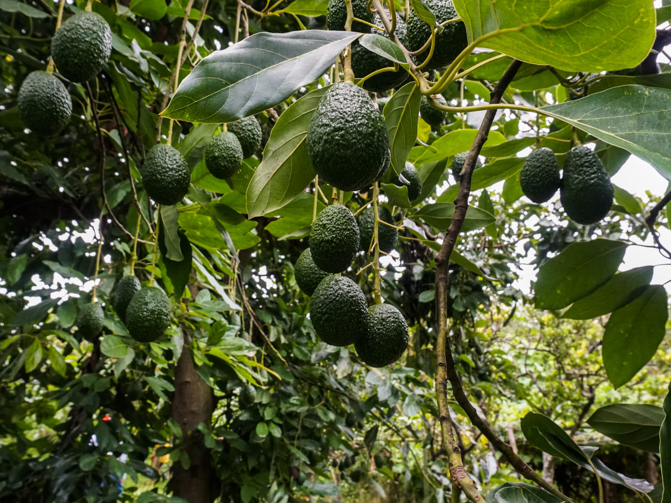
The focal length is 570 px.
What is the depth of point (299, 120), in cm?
59.2
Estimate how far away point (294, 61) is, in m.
0.483
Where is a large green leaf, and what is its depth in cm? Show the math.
Location: (255, 75)
Opposite edges: (162, 113), (358, 33)
Size in the image = sqrt((358 - 162)**2 + (113 - 33)**2) = 212 px
Real size ~ 17.8 cm
Depth = focal length * real size / size in the image = 570 * 17.8 / 212 = 47.9 cm
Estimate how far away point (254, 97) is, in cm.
47.7
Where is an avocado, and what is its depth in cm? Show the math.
Location: (347, 139)
Opposite edges: (340, 82), (354, 190)
Size in the image = sqrt((354 - 340)**2 + (190 - 82)**2) = 109 px
Real size ~ 9.4 cm
Depth = focal length * real size / size in the image = 570 * 9.4 / 109 = 49.2 cm
